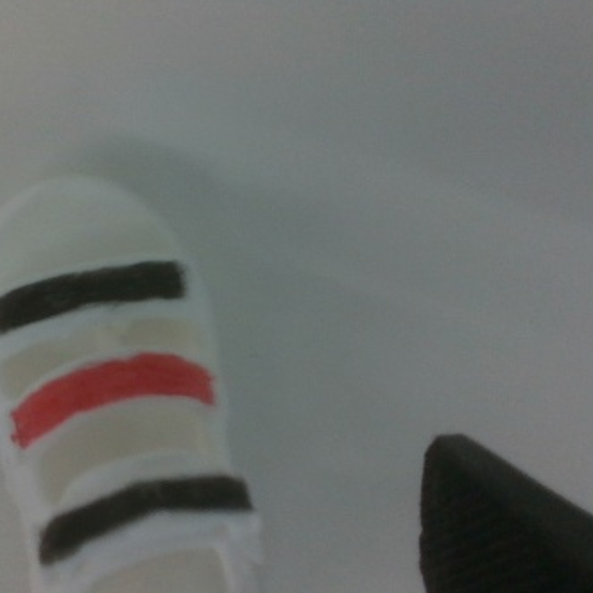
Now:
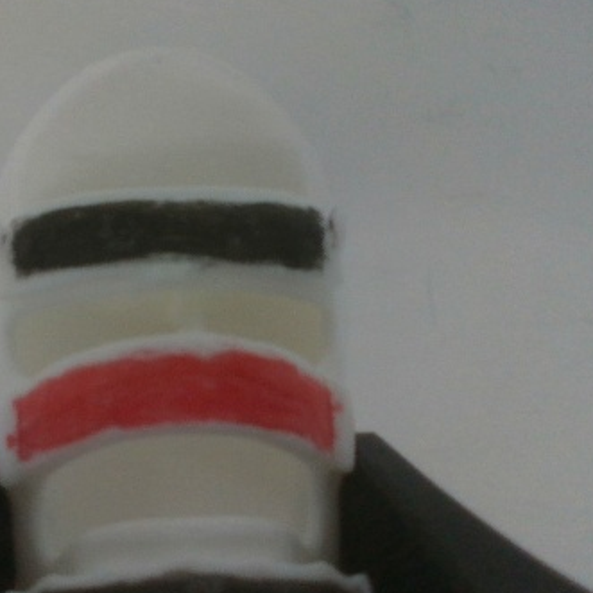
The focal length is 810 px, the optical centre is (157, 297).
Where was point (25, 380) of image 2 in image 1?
moved
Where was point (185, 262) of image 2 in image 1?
moved
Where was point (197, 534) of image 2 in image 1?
moved
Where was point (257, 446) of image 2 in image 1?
moved
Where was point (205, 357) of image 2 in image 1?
moved
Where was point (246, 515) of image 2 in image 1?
moved
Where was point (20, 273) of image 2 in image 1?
moved
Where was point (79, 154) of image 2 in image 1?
moved
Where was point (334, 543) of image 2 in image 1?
on the gripper
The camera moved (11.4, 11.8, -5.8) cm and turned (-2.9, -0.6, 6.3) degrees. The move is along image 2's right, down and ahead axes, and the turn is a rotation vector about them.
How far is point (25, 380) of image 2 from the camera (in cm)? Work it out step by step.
In image 1: it moved, so can't triangulate
Estimated depth ≈ 10.6 cm
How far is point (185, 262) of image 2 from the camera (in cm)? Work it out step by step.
In image 1: it moved, so can't triangulate
Estimated depth ≈ 10.5 cm
